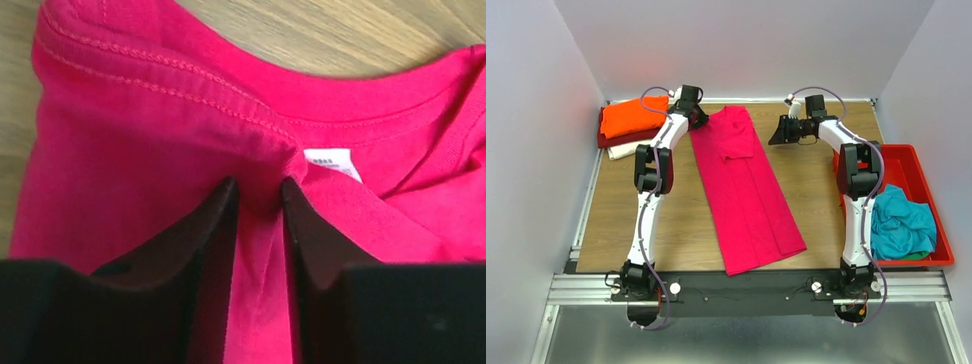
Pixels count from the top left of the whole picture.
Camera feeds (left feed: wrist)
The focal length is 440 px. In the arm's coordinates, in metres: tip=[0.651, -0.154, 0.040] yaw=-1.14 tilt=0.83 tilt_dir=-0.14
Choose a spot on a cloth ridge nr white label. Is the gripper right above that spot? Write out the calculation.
Cloth ridge nr white label: pixel (332, 161)
Spot straight below the gripper: (257, 187)
Offset right in the image ≈ 0.038 m
Offset up in the image ≈ 0.002 m
Image right, in the arm's axes = (cos(yaw), sin(yaw)) = (cos(-1.14), sin(-1.14)) = (0.418, -0.909)
Image up, in the arm's axes = (-sin(yaw), cos(yaw)) = (0.909, 0.418)
Move = offset right × image right + offset up × image up = 0.038 × (0.418, -0.909) + 0.002 × (0.909, 0.418) = (0.018, -0.034) m
Target = tip + move = (0.651, -0.154) + (0.018, -0.034) = (0.669, -0.188) m
Length of the move = √(0.018² + (-0.034)²) = 0.038 m
Lined up (within 0.02 m)? 0.038 ≥ 0.02, so no
